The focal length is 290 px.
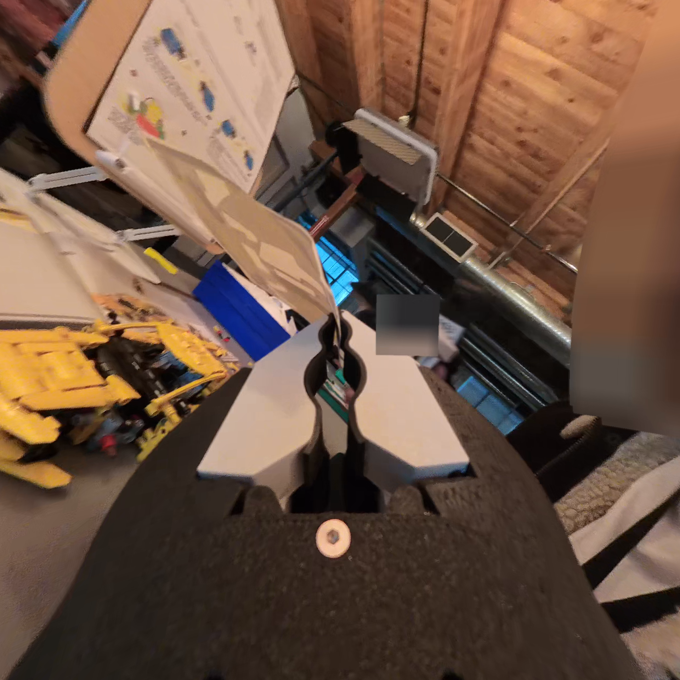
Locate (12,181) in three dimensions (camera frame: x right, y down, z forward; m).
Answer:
(-0.477, -0.231, 0.415)

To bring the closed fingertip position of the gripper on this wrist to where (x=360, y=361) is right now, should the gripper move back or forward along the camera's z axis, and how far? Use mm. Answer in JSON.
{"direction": "back", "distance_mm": 53}

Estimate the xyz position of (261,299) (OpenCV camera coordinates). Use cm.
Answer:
(-21.3, -11.2, 77.8)

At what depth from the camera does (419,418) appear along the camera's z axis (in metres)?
0.077

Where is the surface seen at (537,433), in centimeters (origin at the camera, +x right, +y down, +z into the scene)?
(23.8, 11.3, 34.4)

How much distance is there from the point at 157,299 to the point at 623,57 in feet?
10.037

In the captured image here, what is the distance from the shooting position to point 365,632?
40 millimetres

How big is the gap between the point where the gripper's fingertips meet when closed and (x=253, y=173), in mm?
595

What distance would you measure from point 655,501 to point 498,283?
12.451 feet

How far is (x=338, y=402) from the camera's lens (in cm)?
100.6

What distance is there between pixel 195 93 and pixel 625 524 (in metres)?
0.707

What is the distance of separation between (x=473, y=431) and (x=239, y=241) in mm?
111

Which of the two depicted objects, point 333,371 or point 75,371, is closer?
point 75,371

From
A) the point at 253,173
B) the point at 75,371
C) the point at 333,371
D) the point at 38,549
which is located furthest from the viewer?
the point at 333,371

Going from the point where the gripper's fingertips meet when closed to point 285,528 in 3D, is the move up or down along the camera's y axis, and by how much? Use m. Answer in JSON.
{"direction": "down", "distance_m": 0.048}

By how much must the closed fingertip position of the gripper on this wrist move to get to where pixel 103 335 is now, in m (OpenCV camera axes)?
(-0.193, 0.011, 0.080)

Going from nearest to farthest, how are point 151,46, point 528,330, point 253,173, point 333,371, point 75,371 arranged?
1. point 75,371
2. point 151,46
3. point 253,173
4. point 333,371
5. point 528,330

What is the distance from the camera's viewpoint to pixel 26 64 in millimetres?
292

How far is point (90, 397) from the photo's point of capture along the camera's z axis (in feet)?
0.581

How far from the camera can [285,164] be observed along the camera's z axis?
4.929m

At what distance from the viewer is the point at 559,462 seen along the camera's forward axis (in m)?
0.277

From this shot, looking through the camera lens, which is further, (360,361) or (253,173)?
(253,173)

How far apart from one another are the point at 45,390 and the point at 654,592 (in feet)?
1.266

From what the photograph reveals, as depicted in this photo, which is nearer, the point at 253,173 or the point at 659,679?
the point at 659,679

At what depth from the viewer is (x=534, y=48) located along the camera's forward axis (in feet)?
7.008

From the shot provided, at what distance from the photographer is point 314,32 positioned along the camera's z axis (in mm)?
3645

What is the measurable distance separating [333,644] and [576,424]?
0.362 meters
